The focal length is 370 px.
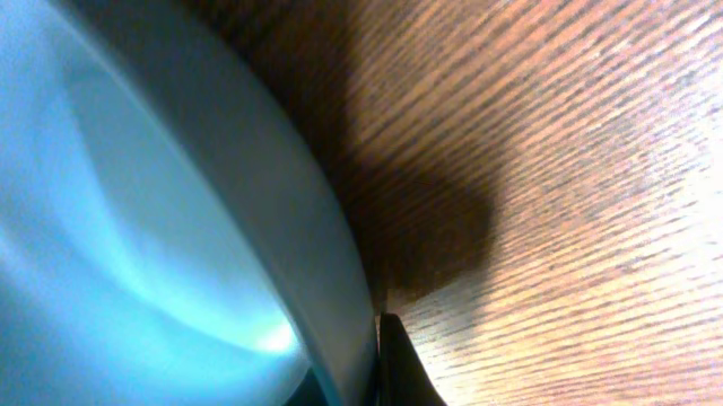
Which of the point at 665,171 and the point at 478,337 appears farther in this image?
the point at 478,337

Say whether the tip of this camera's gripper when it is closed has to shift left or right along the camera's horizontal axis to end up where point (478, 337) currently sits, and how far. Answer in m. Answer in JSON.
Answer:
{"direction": "right", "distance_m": 0.031}

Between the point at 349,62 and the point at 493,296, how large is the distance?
2.48 inches

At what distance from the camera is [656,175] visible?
6.4 cm

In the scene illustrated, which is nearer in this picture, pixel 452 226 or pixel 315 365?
pixel 315 365

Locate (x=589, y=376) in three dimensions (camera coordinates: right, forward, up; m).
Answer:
(0.055, 0.086, -0.041)

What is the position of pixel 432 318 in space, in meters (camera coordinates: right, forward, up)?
(0.020, 0.098, -0.031)

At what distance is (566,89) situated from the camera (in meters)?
0.064

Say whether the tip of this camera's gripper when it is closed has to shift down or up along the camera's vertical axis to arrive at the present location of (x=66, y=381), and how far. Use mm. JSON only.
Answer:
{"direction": "down", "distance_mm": 38}

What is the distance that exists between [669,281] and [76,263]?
0.603 ft

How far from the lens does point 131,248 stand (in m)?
0.128

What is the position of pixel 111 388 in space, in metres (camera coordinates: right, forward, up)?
(-0.101, 0.148, -0.076)

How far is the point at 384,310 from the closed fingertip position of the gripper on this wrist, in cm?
1.2

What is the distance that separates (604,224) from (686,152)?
0.018m

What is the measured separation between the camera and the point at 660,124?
0.199 ft

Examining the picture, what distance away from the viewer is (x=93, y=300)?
0.145 metres

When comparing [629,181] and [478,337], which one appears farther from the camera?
[478,337]

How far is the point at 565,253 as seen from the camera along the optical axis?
0.076m

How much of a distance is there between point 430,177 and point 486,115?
0.017 metres

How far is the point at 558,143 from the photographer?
0.224ft

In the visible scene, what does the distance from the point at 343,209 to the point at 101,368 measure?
13.2cm

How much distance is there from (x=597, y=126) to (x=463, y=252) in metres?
0.037

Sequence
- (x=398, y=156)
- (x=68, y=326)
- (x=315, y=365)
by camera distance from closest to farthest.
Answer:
(x=315, y=365), (x=398, y=156), (x=68, y=326)

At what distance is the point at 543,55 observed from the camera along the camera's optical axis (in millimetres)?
63

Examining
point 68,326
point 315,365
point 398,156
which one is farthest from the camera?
point 68,326

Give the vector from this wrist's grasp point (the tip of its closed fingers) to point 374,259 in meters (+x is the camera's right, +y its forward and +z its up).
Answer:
(0.004, 0.003, 0.019)

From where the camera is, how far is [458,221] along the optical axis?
8.3 cm
